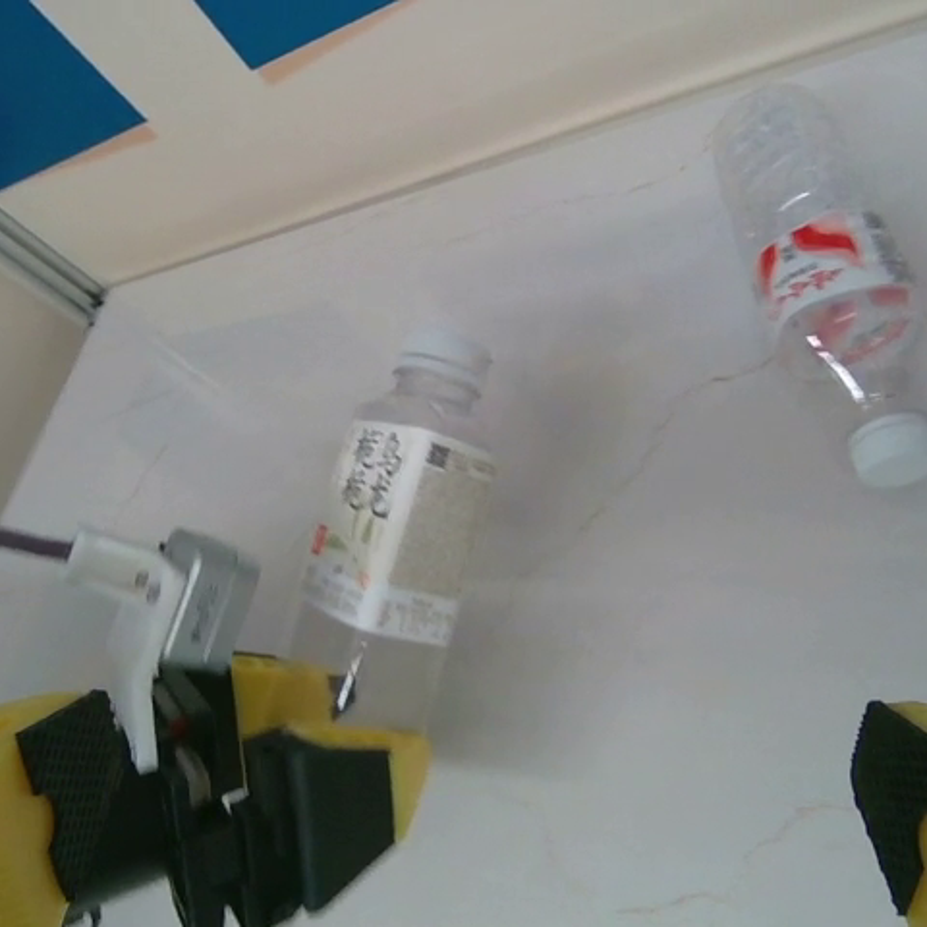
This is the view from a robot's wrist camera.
<question>With x right, y down, z forward as the camera axes, give the position of the bottle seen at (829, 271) relative to the gripper's fingertips in millimetres.</question>
<answer>(152, -117, 232)</answer>
